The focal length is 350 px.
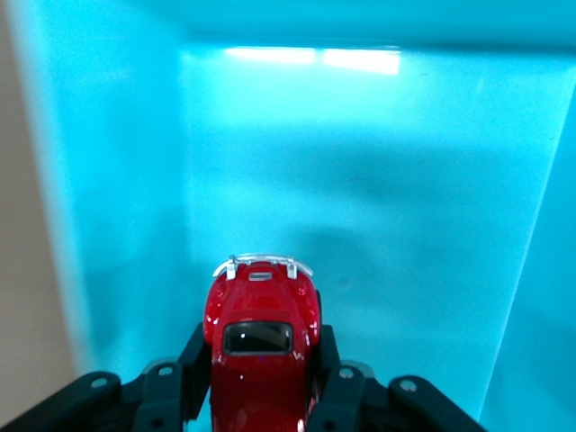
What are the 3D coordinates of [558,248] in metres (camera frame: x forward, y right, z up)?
(0.187, 0.145, -0.017)

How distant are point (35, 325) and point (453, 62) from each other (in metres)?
0.349

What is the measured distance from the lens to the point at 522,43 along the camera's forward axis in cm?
16.8

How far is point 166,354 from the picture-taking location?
9.03 inches

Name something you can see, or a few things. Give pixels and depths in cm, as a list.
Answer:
- red beetle toy (259, 347): 11.7 cm

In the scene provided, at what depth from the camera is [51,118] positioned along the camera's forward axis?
12.4 cm

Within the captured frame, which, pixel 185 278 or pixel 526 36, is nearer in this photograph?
pixel 526 36

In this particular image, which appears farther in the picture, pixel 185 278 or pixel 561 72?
pixel 185 278

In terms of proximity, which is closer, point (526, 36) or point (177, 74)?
point (526, 36)

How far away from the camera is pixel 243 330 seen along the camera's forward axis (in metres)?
0.118

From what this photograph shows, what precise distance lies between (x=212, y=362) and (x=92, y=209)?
0.085 metres

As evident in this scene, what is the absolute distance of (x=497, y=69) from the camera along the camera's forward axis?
0.185 m

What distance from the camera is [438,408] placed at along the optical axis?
0.097 metres

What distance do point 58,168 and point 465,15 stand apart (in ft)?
0.556

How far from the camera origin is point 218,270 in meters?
0.143

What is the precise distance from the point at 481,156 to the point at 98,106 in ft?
0.651

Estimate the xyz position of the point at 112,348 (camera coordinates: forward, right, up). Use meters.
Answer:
(0.173, -0.089, -0.066)

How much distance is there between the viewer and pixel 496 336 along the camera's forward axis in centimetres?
23.2
